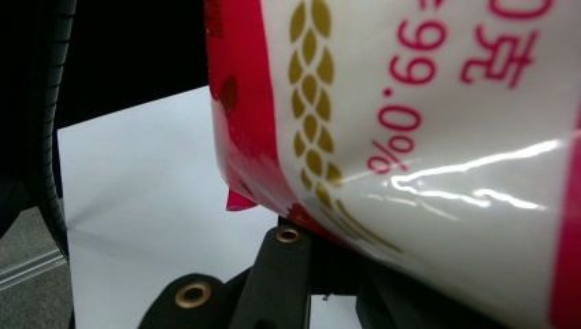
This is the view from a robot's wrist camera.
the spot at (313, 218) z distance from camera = 3 inches
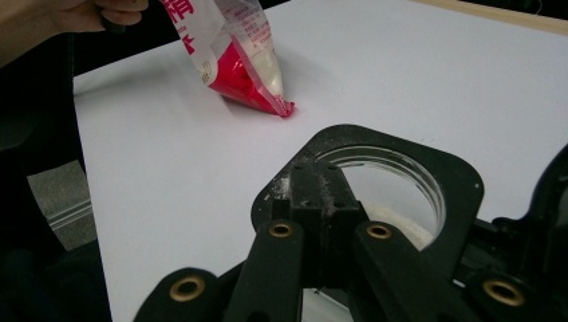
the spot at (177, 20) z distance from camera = 9 inches
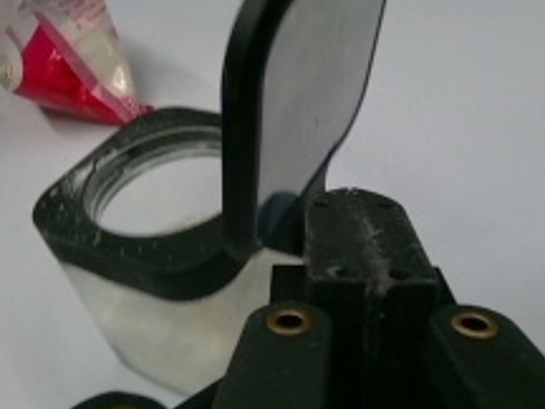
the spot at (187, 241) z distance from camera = 6 inches
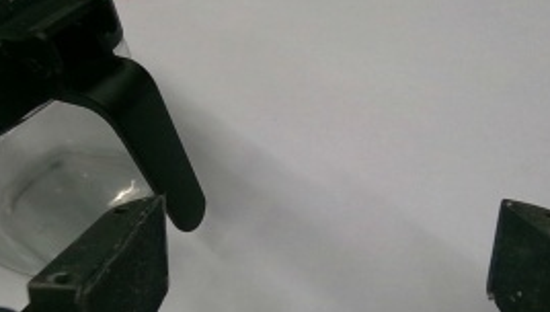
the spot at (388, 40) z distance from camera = 11 inches
